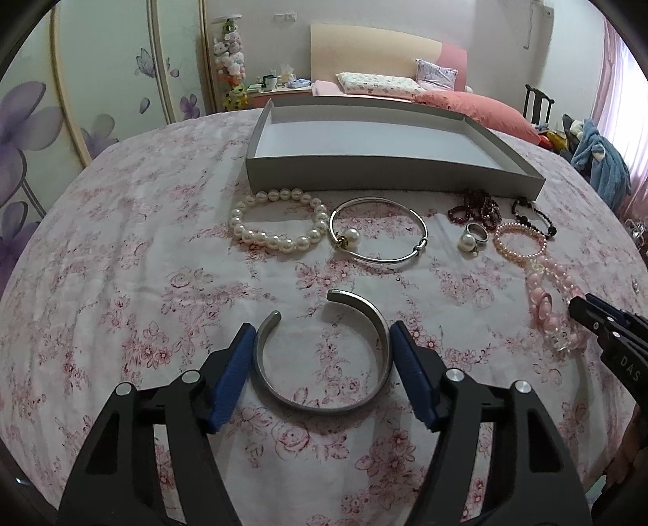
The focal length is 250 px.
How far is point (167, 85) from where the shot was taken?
37.97 inches

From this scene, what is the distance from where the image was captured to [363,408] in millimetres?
101

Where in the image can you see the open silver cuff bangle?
(324,352)

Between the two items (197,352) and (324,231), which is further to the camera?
(324,231)

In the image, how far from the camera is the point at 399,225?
0.180 metres

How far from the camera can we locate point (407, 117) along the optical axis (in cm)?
32.6

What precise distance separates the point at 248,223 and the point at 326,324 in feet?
0.321

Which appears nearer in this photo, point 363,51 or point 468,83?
point 363,51

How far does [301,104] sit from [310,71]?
6.304ft

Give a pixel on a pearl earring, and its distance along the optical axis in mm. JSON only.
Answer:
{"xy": [466, 243], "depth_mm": 160}

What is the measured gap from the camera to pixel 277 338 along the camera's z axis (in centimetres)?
12.3

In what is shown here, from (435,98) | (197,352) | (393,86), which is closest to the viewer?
(197,352)

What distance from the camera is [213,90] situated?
1634 mm

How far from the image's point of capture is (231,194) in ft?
0.659

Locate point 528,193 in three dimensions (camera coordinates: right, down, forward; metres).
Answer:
(0.240, -0.081, 0.210)

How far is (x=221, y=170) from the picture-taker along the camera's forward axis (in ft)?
0.747

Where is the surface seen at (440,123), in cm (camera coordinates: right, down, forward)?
(19.3, -22.9, 33.0)

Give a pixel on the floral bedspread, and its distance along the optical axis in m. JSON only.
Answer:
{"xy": [122, 263], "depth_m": 0.150}

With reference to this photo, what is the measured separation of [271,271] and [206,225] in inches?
2.85

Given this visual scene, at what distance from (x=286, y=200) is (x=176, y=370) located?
0.148m
